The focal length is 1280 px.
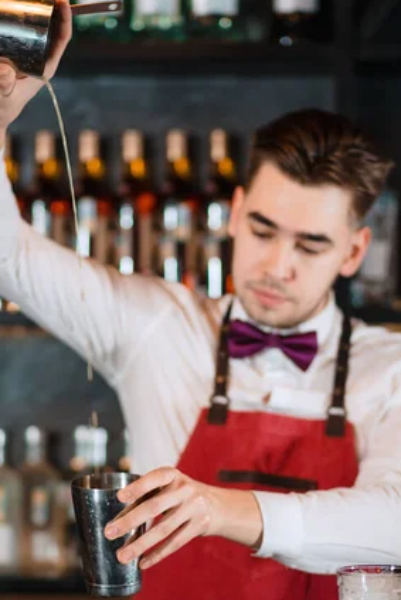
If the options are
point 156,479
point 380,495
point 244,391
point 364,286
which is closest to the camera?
point 156,479

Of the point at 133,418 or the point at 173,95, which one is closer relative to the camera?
the point at 133,418

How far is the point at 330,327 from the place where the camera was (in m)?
2.08

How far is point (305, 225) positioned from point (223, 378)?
28 centimetres

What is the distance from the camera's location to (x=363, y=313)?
8.13ft

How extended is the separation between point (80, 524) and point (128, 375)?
76 cm

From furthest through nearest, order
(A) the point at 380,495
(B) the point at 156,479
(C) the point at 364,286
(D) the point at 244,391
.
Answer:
(C) the point at 364,286 → (D) the point at 244,391 → (A) the point at 380,495 → (B) the point at 156,479

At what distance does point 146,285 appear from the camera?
6.80ft

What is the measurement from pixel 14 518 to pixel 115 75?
96 cm

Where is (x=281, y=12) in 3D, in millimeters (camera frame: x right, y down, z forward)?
(161, -577, 2571)

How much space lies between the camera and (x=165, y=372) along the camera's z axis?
2017mm

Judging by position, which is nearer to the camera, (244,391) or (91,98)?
(244,391)

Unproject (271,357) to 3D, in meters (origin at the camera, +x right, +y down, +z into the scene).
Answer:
(0.11, 0.09, 2.02)

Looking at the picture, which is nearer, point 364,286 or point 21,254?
point 21,254

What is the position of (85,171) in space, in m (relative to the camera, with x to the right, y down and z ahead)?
(-0.25, -0.27, 2.74)

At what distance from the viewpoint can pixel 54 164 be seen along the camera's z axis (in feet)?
9.04

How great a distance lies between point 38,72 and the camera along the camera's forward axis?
4.87ft

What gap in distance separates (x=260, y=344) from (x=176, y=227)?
71 cm

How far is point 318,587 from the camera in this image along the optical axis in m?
1.82

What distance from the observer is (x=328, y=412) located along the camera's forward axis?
196 cm

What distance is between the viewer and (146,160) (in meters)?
2.82

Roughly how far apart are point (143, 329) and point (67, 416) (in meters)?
0.86

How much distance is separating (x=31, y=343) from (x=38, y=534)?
0.46 meters
